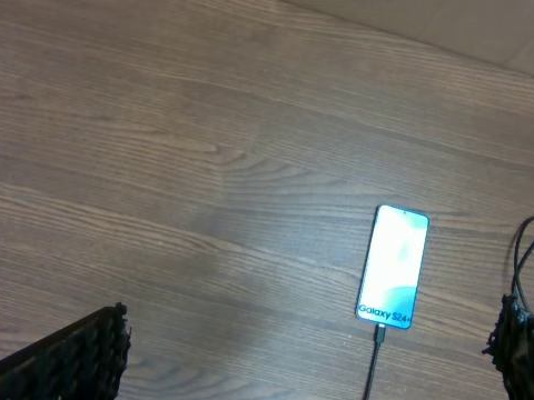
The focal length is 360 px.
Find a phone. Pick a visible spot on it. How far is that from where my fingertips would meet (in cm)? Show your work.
Where the fingertips would meet: at (296, 328), depth ≈ 9.5 cm
Phone: at (394, 259), depth ≈ 49.1 cm
Forward = object depth − fingertip depth = 49.1 − 9.5 = 39.6 cm
Right of the fingertips ≈ 12.8 cm
Down from the fingertips ≈ 4.6 cm
Straight-line distance = √(forward² + right² + down²) = √(39.6² + 12.8² + 4.6²) = 41.9 cm
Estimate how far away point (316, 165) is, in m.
0.512
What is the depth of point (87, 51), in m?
0.503
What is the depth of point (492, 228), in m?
0.526
